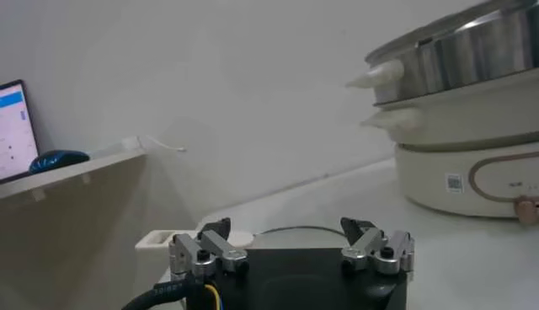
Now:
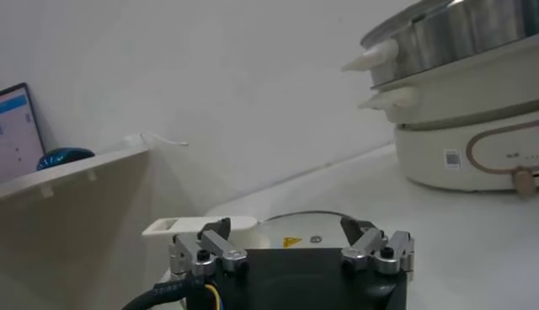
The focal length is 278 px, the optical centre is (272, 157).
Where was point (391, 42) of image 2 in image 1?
[396, 62]
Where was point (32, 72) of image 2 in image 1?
[30, 70]
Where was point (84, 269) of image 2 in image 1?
[73, 272]
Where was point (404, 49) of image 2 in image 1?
[410, 70]
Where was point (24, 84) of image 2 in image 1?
[21, 81]
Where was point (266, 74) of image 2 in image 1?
[268, 83]
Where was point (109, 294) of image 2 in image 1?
[97, 299]
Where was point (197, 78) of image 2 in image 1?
[198, 84]
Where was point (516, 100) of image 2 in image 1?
[521, 129]
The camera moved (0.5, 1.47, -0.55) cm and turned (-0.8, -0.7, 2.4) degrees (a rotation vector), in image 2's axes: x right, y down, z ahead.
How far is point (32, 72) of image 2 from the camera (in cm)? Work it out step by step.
Match in image 1: (30, 70)
Lens distortion: small
Corrected for the turn = (30, 70) rotated by (0.8, 0.7, -2.4) degrees = (31, 77)
Parallax in y = 77 - 72 = 5 px, too small to triangulate
Depth ≈ 73.3 cm
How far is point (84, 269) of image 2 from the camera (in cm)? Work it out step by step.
Match in image 1: (73, 272)
Lens distortion: small
Corrected for the turn = (73, 272) rotated by (0.8, 0.7, -2.4) degrees = (84, 275)
Parallax in y = 275 - 269 = 6 px, too small to triangulate
Depth ≈ 81.1 cm
